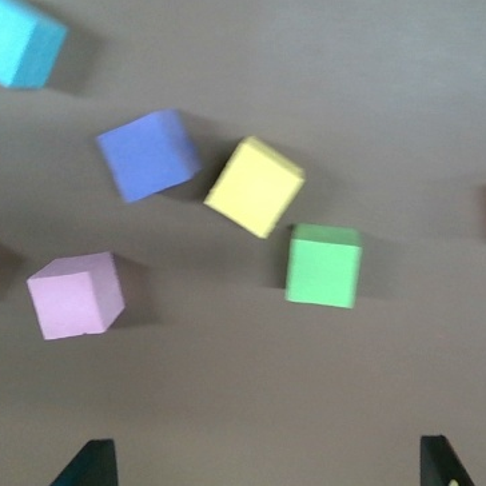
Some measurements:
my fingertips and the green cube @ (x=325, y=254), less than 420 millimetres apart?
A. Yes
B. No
A
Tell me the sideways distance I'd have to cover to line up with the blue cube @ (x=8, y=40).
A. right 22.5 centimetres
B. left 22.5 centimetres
B
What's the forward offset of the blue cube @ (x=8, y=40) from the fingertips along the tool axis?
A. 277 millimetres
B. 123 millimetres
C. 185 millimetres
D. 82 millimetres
A
